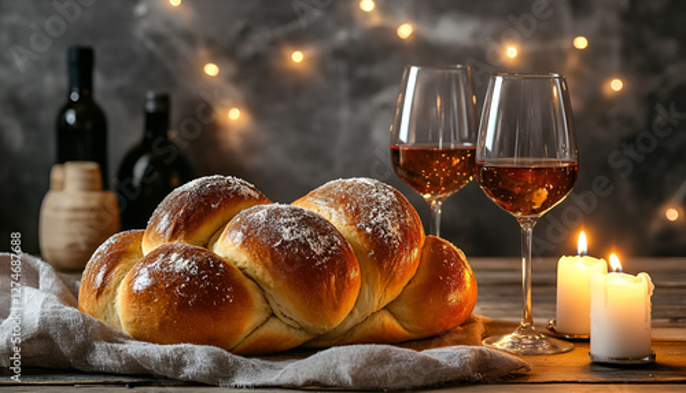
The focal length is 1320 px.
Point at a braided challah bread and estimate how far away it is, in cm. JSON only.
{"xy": [279, 270], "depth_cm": 106.0}
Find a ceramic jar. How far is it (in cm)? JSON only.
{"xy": [76, 215], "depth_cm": 149.0}
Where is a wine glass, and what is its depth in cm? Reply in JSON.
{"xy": [526, 172], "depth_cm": 108.5}
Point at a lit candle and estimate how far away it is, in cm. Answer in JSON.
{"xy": [620, 315], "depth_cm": 106.2}
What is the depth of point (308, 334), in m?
1.08
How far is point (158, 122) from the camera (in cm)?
161.5
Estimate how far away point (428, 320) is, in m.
1.12
